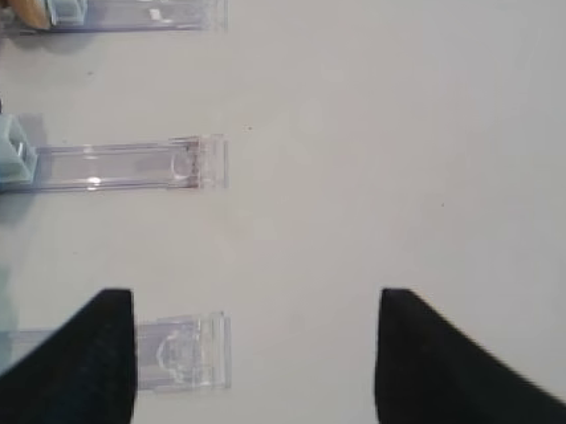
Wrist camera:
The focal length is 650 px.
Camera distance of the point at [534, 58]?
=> 463 millimetres
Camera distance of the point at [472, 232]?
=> 378 millimetres
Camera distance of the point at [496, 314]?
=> 350 millimetres
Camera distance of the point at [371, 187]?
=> 390 millimetres
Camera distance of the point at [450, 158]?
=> 408 millimetres
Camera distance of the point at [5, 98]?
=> 416 millimetres
